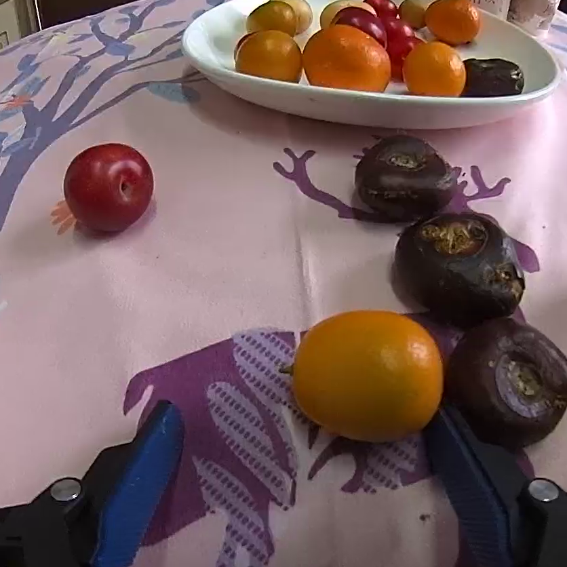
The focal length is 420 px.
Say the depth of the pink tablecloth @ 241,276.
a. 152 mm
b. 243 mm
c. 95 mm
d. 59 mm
a. 152 mm
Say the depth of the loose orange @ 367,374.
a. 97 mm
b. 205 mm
a. 97 mm
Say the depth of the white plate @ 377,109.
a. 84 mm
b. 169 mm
b. 169 mm
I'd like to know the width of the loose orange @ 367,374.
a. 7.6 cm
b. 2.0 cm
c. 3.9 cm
c. 3.9 cm
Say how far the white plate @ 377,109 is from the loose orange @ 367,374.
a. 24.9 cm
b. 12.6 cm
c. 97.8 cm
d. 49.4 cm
b. 12.6 cm
